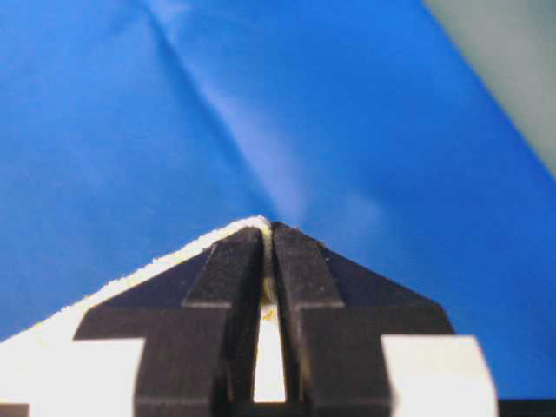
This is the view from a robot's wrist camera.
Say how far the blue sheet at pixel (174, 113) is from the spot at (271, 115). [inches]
approximately 2.0 inches
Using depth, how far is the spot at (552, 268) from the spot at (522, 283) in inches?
approximately 0.7 inches
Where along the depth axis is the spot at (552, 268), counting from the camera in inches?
approximately 10.4 inches
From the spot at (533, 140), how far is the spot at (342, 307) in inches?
approximately 9.5 inches
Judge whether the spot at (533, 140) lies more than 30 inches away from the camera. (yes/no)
no
